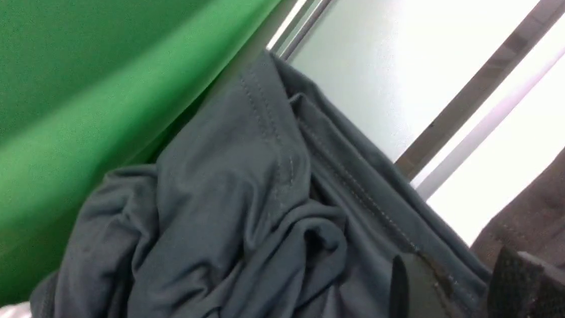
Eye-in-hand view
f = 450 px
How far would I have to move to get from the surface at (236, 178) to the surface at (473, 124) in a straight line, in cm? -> 10.2 cm
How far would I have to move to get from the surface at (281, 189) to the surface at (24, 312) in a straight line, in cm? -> 16.4 cm
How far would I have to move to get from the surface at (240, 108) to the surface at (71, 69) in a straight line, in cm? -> 7.6 cm
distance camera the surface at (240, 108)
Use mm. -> 206 mm
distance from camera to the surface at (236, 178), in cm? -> 18.7 cm
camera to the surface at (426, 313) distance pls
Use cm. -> 8.8 cm
